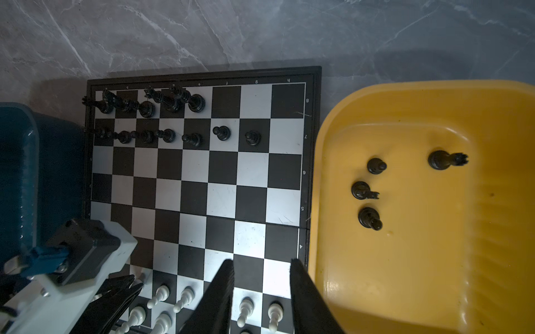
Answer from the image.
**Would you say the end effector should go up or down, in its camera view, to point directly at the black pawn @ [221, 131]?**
up

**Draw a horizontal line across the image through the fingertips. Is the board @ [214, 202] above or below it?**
above

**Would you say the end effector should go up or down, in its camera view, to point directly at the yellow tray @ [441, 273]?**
down

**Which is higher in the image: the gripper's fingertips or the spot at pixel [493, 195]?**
the spot at pixel [493, 195]

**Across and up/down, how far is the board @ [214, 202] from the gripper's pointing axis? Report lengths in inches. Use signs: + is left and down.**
+2.0, +2.0

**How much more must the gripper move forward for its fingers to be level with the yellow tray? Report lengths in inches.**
2.1

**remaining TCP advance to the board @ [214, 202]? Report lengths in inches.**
4.5

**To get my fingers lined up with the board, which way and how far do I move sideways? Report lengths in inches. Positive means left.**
+2.0

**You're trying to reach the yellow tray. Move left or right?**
right

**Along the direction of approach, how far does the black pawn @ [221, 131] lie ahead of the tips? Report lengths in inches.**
5.3

